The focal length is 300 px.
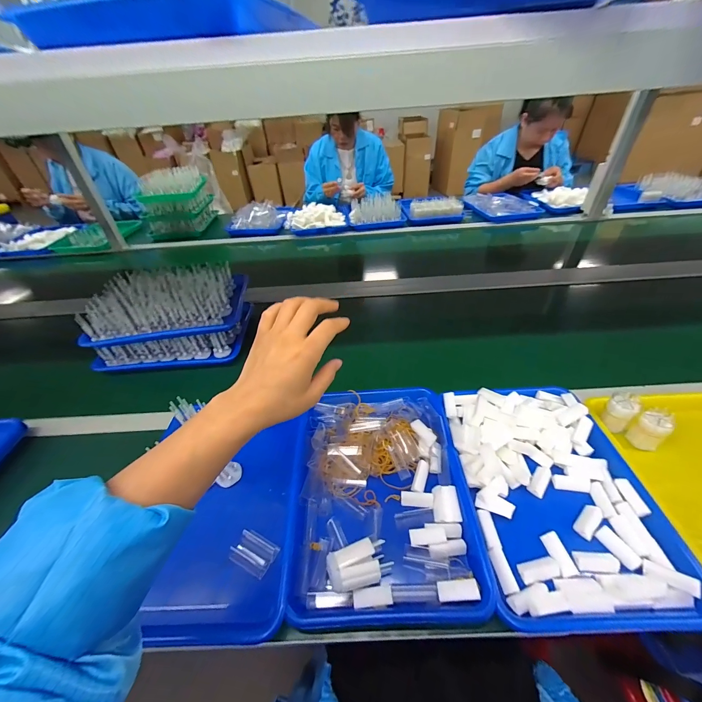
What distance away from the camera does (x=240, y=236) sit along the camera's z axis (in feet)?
4.599

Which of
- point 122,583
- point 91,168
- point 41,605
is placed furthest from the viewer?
point 91,168

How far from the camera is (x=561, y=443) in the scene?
0.479m

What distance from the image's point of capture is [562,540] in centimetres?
39.1

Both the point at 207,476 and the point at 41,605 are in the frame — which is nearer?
the point at 41,605

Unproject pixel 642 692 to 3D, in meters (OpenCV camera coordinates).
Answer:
(0.488, 0.571, 0.506)

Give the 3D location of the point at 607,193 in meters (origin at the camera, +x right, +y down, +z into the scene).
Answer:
(1.055, -0.648, 1.243)

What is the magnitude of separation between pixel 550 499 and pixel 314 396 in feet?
1.264

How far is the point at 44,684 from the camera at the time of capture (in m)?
0.164

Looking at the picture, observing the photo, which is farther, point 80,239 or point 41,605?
point 80,239

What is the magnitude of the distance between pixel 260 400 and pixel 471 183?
1.932m

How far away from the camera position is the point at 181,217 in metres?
1.395

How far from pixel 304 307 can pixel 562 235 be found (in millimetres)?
1957

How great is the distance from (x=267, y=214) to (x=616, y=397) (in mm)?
1400

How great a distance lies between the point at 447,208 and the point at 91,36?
4.112ft

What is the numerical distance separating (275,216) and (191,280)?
2.516 ft

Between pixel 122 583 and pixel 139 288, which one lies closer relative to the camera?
pixel 122 583

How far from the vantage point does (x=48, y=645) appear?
175mm

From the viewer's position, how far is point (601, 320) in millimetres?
1886

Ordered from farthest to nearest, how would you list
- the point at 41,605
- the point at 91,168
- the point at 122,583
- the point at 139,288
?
the point at 91,168, the point at 139,288, the point at 122,583, the point at 41,605

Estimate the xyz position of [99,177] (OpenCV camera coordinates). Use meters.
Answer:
(-1.256, -0.869, 1.511)

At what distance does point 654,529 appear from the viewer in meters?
0.386

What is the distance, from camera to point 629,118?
107.4 cm
